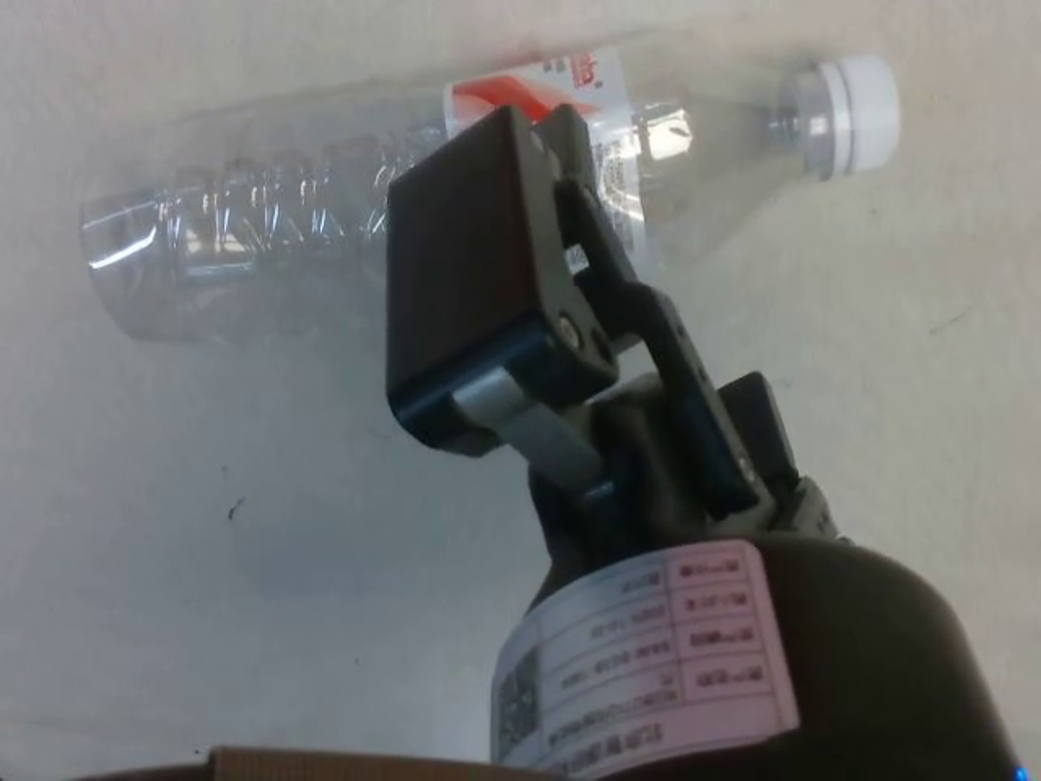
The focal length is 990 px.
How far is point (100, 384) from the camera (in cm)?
38.1
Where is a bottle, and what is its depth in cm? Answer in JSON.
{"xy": [233, 223], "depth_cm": 27.2}
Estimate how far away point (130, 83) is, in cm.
30.2
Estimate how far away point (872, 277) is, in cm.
36.2
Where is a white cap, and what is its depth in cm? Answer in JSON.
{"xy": [862, 85], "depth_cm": 26.9}
